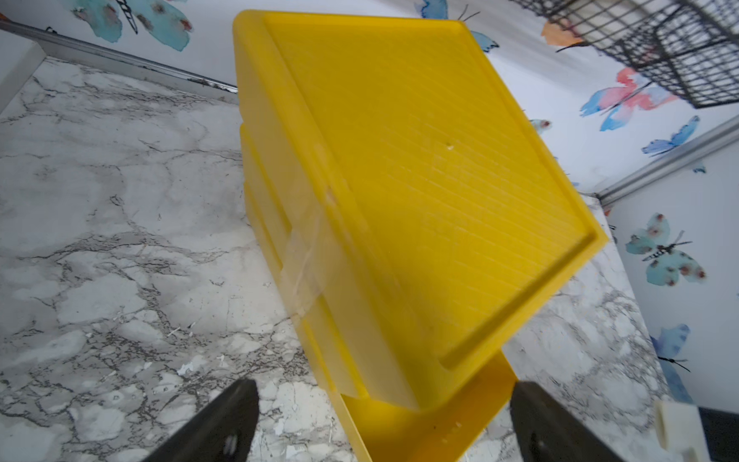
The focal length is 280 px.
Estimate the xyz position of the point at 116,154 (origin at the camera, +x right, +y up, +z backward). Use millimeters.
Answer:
(-271, 77, -319)

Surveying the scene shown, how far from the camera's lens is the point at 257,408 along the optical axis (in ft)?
0.34

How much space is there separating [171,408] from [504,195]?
31.7cm

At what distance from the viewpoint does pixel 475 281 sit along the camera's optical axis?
0.14 meters

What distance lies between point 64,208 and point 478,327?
38.1 centimetres

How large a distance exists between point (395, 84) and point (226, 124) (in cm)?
29.2

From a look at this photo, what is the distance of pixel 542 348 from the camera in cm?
41.3

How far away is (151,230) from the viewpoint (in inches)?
11.89

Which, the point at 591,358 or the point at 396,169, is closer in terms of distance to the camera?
the point at 396,169

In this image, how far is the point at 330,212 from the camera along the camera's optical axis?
12.7 cm

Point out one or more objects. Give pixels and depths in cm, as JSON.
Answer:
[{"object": "yellow cabinet", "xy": [413, 174], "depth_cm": 15.0}]

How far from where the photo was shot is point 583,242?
176mm

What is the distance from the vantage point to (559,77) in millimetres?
403

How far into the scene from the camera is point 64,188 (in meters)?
0.29

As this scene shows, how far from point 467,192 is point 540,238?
0.05 meters

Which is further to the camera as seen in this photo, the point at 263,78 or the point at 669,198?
the point at 669,198

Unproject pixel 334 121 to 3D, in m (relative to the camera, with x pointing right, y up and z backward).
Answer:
(-0.017, 0.052, -0.144)

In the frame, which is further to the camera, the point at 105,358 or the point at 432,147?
the point at 105,358
